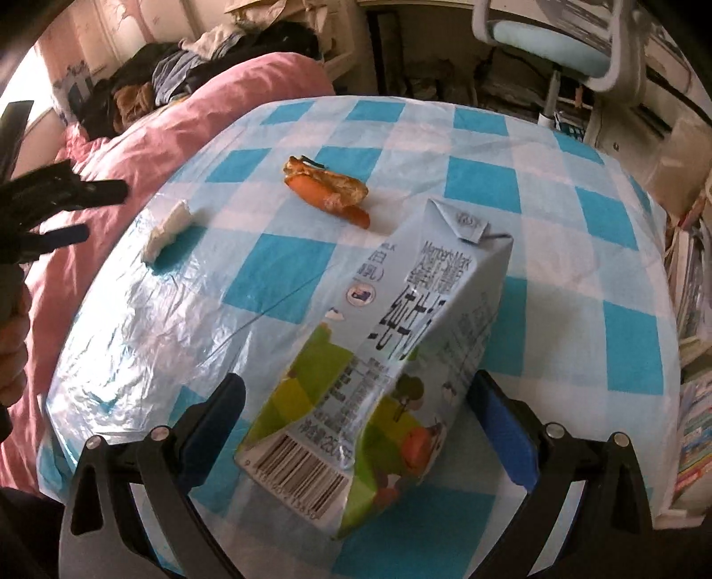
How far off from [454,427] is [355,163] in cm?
19.2

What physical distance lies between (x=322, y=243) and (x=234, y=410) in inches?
4.14

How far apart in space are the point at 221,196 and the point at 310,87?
0.36 meters

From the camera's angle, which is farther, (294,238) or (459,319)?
(294,238)

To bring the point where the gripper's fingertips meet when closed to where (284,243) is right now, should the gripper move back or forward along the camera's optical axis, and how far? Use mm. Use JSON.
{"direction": "forward", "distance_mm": 36}

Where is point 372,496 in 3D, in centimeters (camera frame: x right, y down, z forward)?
(0.5, 5.7, 6.4)

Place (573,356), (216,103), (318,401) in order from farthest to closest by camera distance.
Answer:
(216,103) → (573,356) → (318,401)

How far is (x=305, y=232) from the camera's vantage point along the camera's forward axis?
6.60 inches

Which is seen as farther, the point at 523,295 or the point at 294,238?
the point at 294,238

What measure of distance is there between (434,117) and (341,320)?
245 millimetres

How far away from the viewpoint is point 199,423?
0.07 meters

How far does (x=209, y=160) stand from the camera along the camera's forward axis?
245mm

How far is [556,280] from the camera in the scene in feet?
0.41

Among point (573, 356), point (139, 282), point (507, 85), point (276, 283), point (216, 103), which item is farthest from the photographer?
point (507, 85)

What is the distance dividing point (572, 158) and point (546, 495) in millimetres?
275

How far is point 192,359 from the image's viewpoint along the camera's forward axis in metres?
0.13

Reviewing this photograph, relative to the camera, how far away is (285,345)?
131 millimetres

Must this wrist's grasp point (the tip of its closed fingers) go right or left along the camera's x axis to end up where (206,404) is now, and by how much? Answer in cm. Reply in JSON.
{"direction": "left", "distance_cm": 5.3}

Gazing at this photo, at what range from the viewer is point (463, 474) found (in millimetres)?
90

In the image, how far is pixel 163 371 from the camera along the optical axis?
0.13 meters

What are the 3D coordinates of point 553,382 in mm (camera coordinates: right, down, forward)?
(93, 39, 101)

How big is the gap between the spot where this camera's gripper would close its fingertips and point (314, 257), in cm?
7.1

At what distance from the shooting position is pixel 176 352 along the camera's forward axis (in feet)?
0.45

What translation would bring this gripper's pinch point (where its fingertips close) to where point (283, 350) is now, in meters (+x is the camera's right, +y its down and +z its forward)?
(-0.037, -0.011, 0.001)

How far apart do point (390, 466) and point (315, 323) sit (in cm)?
8.2

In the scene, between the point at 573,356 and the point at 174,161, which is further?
the point at 174,161

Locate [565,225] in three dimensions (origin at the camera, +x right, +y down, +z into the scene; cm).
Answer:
(14.3, -5.1, 14.2)
